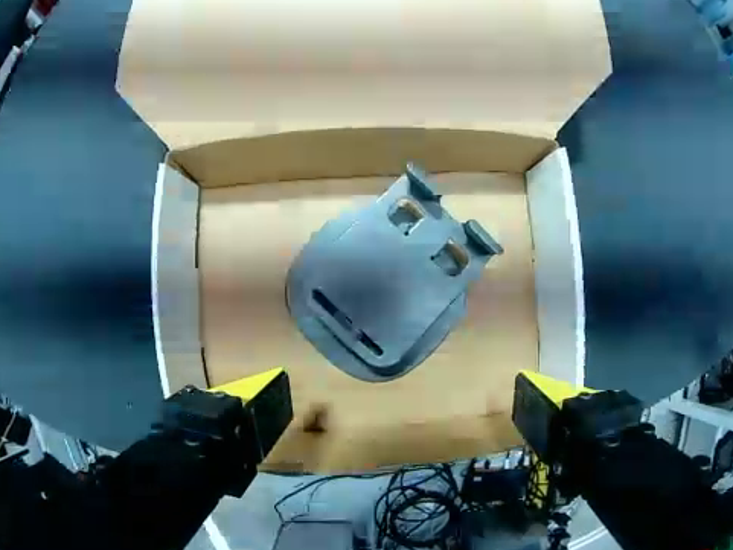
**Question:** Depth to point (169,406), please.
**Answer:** Roughly 2.7 inches.

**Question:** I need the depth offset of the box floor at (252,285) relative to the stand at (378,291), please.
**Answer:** Roughly 1.0 inches.

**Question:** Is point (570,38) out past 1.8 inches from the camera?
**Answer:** Yes.

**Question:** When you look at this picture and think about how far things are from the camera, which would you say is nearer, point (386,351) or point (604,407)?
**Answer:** Point (604,407).

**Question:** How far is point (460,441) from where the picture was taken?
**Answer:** Roughly 5.7 inches.

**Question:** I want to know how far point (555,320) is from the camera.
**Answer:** Roughly 5.4 inches.

